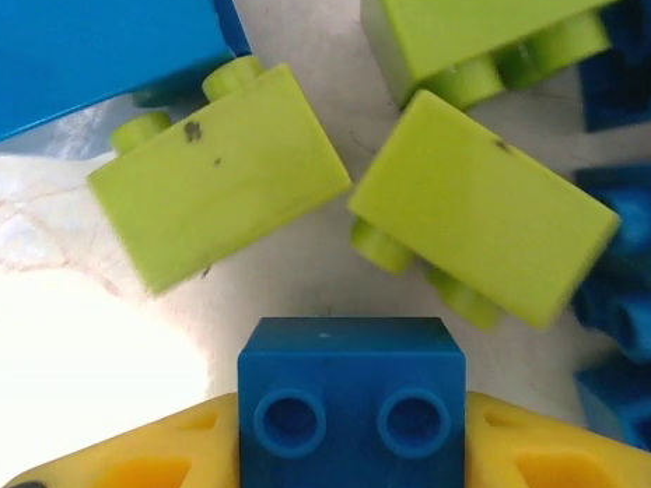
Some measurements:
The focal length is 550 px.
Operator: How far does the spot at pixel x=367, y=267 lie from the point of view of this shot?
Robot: ~11 centimetres
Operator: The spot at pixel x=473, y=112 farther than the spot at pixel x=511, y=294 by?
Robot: ~3 centimetres
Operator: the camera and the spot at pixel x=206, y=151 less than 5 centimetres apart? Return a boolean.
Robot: False
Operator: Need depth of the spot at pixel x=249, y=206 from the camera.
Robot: ~7 centimetres
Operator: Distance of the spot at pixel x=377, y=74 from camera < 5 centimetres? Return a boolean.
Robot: False
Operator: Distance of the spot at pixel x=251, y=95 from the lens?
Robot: ~7 centimetres
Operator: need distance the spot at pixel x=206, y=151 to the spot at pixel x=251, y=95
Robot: ~1 centimetre
